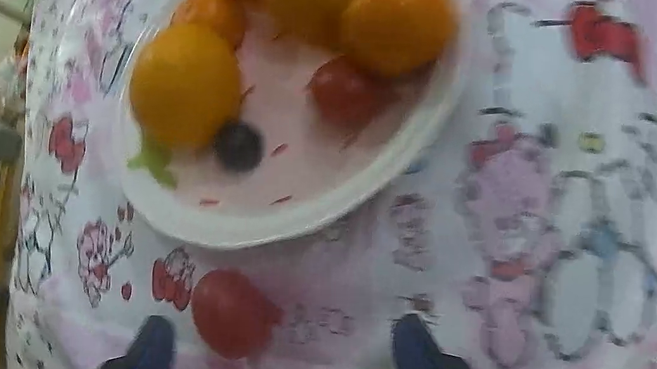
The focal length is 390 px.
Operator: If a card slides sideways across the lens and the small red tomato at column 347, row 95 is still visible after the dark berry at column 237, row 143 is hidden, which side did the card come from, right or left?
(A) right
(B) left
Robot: B
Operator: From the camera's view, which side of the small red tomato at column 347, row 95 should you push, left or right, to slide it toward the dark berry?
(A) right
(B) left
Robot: A
